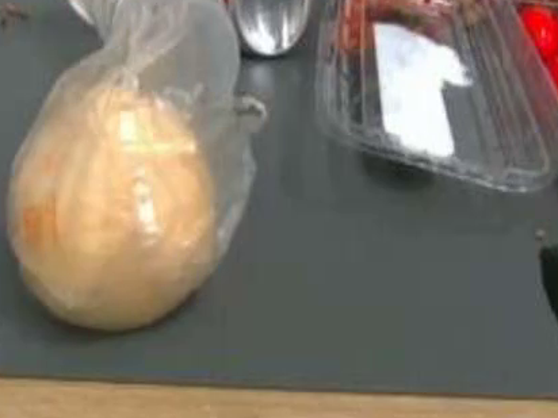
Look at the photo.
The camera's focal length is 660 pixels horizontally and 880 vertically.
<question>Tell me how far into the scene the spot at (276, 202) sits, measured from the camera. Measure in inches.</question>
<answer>12.0 in.</answer>
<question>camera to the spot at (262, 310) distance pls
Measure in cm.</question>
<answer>24.6 cm.</answer>
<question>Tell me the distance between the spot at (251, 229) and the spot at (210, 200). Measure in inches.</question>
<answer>2.0 in.</answer>
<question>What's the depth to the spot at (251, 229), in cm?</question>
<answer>28.6 cm.</answer>
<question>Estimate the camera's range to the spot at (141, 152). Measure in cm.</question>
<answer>21.7 cm.</answer>
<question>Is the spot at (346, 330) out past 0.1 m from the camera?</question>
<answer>Yes.</answer>
